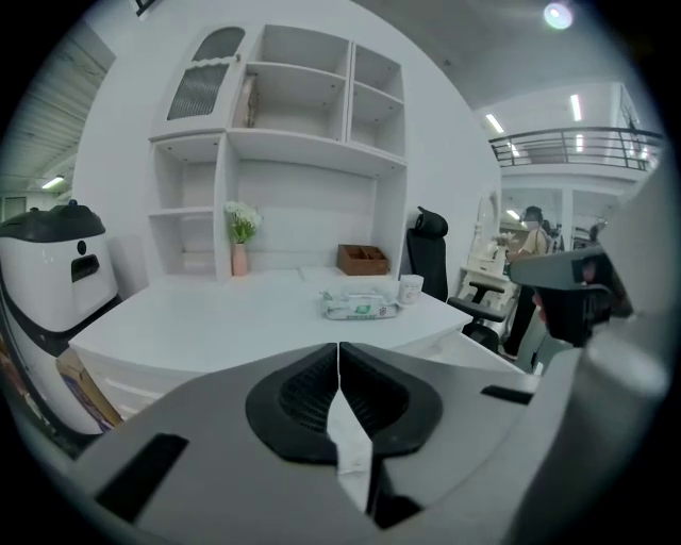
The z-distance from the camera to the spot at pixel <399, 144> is 57.6 centimeters.
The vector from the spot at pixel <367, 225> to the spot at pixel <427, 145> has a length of 73.3 centimeters.
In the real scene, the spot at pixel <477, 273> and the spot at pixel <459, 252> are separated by 25.3 centimeters, point to point.
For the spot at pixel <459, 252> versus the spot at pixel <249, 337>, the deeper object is the spot at pixel <459, 252>.
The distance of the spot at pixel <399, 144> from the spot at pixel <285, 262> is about 75.1 centimeters.
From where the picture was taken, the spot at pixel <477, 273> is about 118.5 centimeters away.
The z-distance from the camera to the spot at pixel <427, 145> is 83.0 centimeters.
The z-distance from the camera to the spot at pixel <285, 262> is 73.4 centimeters.
